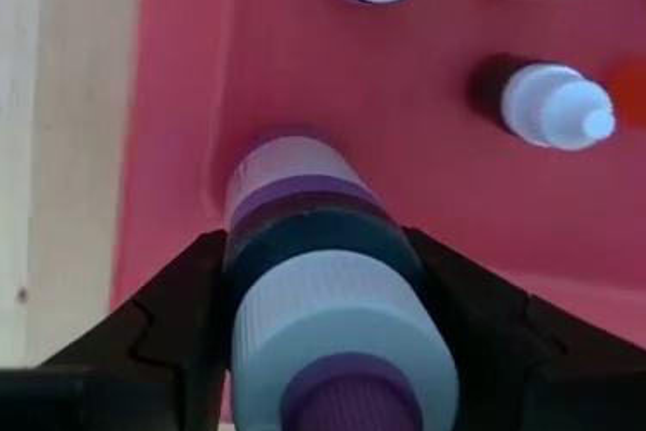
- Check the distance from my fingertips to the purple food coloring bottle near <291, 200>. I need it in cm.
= 2.6
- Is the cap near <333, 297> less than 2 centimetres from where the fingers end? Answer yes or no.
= no
